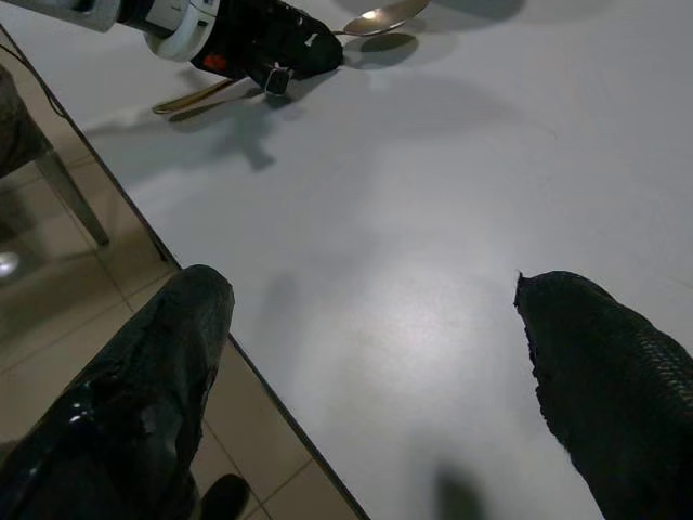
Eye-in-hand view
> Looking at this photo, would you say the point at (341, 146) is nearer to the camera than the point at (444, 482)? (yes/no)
No
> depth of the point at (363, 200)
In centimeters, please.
26.3cm
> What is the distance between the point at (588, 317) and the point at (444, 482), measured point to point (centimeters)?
12.5cm
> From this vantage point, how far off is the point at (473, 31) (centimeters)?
34.1cm
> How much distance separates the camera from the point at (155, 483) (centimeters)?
6.4cm
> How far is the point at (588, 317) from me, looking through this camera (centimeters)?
7.5cm
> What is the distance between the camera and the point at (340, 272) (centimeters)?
23.5cm
